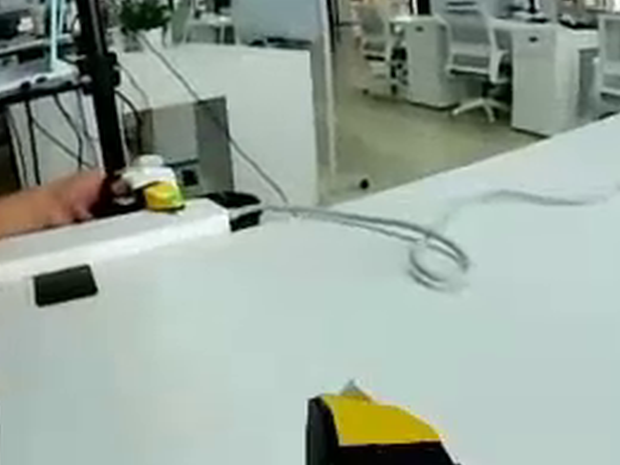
the surface at (134, 258) range from camera (inches): 16.5
the power strip at (106, 242) range from camera (inches): 16.4
the surface at (389, 63) range from camera (inches): 185.6
the surface at (22, 137) range from camera (inches): 59.0
the surface at (122, 10) range from camera (inches): 108.3
